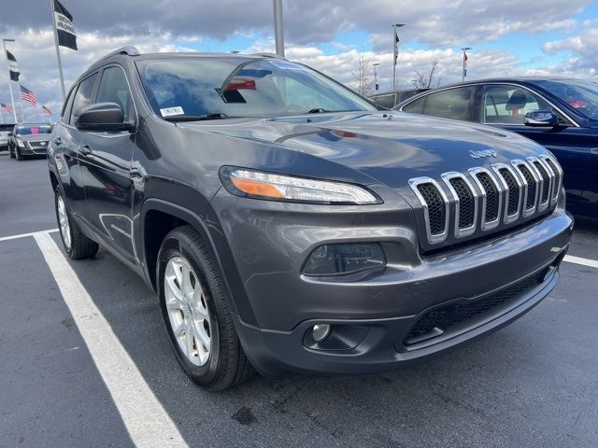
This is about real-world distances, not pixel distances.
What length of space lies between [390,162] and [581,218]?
4.58 meters

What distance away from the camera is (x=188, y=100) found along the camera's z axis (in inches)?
110

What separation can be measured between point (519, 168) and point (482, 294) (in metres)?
0.70

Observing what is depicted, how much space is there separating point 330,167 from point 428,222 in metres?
0.43

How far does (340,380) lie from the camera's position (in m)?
2.48

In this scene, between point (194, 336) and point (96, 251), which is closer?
point (194, 336)

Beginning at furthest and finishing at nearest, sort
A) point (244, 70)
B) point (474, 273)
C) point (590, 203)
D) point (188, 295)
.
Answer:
point (590, 203), point (244, 70), point (188, 295), point (474, 273)

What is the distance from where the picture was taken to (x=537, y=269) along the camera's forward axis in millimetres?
2232

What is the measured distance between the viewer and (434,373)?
2.52 meters

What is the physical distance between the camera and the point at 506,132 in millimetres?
2785

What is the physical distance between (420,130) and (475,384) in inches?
51.3

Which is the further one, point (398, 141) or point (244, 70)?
point (244, 70)

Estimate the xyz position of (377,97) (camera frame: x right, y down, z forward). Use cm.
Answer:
(196, -315, 1197)

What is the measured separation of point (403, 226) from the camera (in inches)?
70.0

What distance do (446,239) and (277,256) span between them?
0.67 m

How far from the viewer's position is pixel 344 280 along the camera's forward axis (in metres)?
1.74

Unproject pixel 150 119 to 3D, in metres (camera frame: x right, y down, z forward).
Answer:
(-0.79, -0.56, 2.58)

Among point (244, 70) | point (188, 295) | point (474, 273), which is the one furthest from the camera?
point (244, 70)

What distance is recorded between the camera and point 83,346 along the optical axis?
298 centimetres

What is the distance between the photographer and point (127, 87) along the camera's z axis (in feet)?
9.68

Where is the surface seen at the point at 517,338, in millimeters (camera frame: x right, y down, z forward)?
(1298, 681, 2863)

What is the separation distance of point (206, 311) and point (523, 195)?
1560mm

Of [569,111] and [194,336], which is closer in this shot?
[194,336]
